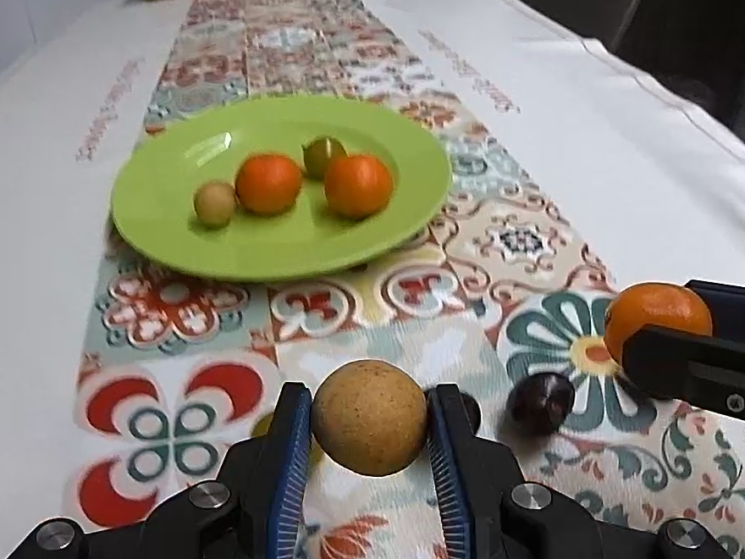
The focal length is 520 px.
toward the green plate at column 297, row 243, the camera-relative depth direction for the tan round fruit at column 367, row 407: farther
The tan round fruit at column 367, row 407 is the target; the vertical direction the green plate at column 297, row 243 needs to travel in the image is down.
